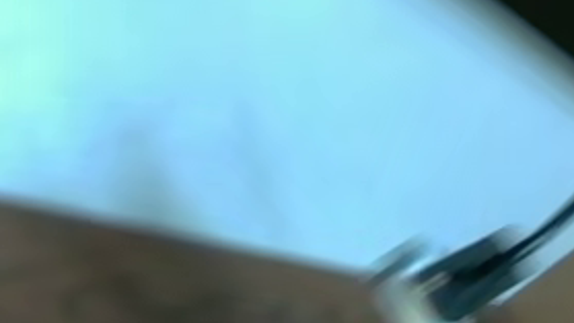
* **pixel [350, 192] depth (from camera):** 77.0 cm.
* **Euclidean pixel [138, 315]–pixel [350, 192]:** 27.3 cm.
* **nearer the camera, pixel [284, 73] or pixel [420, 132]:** Pixel [284, 73].
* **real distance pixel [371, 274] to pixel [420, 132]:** 28.3 cm.
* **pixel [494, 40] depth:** 65.7 cm.
